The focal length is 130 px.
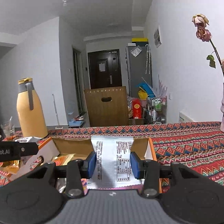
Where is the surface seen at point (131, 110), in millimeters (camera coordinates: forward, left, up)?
(1821, -281, 30)

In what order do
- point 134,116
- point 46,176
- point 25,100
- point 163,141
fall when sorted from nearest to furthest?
1. point 46,176
2. point 163,141
3. point 25,100
4. point 134,116

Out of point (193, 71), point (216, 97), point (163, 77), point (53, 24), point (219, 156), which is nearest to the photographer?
point (219, 156)

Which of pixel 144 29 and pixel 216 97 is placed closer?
pixel 216 97

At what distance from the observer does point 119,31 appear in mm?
3754

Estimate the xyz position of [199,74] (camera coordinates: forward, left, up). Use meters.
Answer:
(0.879, -0.743, 0.341)

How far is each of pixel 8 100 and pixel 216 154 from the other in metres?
4.161

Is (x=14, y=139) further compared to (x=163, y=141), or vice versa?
(x=14, y=139)

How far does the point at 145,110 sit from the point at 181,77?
2.994ft

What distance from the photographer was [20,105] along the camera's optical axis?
0.490 metres

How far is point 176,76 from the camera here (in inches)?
55.36

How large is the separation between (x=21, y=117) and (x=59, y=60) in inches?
94.36

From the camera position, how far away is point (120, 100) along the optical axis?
117.0cm

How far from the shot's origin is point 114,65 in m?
4.586

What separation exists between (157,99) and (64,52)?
234.4 cm

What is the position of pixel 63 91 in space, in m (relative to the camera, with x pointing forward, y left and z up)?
(2.690, 1.082, 0.465)

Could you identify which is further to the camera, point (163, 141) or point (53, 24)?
point (53, 24)

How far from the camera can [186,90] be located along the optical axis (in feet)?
3.886

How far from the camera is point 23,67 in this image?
253.3 centimetres

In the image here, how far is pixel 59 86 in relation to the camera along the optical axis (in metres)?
2.630

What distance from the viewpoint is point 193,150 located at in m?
0.354

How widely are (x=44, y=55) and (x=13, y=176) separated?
299.8 cm

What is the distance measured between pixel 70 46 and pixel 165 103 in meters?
2.771
